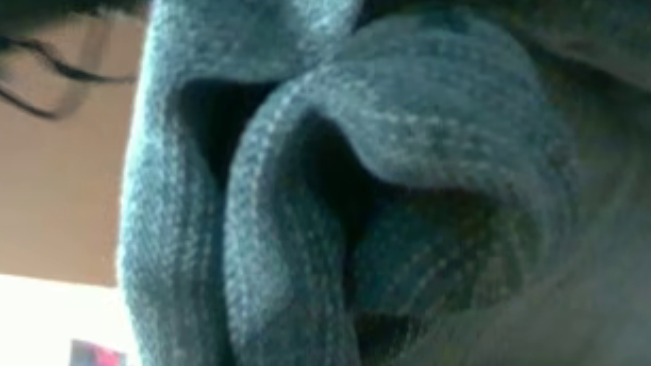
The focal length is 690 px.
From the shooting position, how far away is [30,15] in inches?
10.63

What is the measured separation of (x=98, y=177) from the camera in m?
0.772

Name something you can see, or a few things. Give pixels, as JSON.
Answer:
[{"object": "light denim", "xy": [452, 147]}]

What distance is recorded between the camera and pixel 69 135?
743 mm

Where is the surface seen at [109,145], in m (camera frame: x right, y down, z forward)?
(-0.247, -0.042, 0.763)

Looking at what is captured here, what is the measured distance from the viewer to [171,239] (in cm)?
6.3

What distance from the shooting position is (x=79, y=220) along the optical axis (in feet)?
2.561

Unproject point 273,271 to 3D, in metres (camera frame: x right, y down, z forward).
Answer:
(-0.005, 0.008, 0.064)

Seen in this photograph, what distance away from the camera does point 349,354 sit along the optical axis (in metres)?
0.072

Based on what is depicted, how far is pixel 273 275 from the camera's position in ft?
0.211

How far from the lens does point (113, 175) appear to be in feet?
2.548
